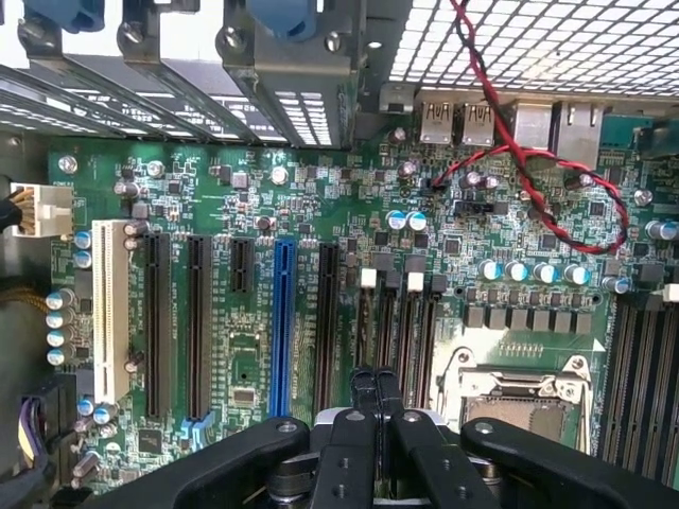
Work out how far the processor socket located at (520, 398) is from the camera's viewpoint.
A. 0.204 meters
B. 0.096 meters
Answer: A
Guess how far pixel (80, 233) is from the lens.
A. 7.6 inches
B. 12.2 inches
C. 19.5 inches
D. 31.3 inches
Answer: A
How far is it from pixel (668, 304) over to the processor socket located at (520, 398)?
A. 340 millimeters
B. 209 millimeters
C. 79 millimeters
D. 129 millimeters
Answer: C
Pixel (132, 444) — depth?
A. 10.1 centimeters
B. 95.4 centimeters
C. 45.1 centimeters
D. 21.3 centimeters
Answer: D
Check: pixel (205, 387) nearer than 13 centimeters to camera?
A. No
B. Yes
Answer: A
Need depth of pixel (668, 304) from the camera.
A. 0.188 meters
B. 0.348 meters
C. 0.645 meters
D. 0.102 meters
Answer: A
